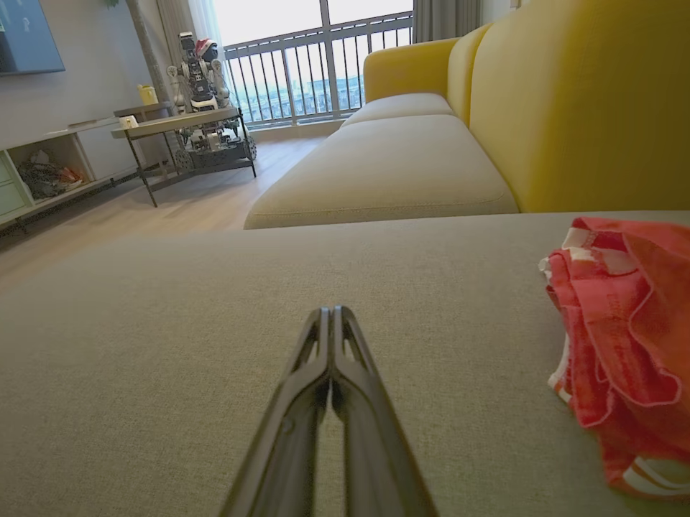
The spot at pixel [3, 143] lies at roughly 2126 mm from the camera.
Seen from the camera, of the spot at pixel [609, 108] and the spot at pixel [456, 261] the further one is the spot at pixel [609, 108].
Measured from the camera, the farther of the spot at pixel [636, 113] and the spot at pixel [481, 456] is the spot at pixel [636, 113].
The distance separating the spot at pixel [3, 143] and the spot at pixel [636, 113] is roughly 3074 mm.
